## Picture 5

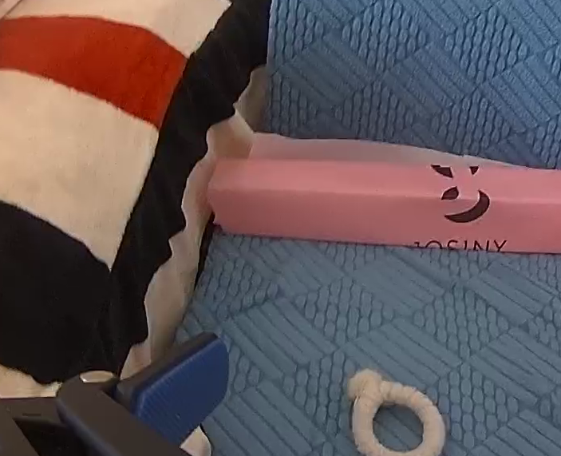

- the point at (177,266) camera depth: 48 cm
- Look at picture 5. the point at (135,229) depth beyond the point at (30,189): 6 cm
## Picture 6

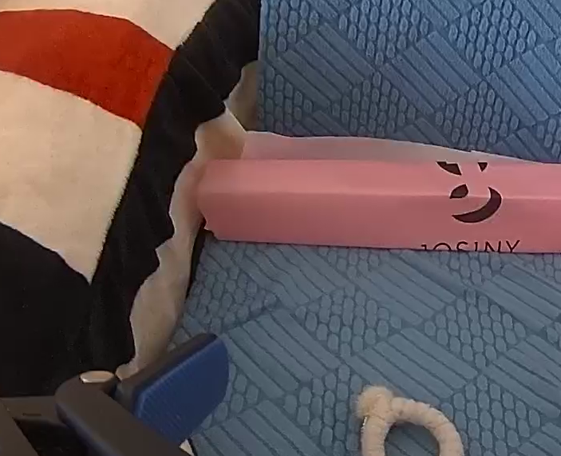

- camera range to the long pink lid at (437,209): 49 cm
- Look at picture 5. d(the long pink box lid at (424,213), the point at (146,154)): 26 cm
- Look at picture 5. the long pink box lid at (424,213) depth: 53 cm
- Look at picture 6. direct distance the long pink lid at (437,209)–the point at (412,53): 15 cm
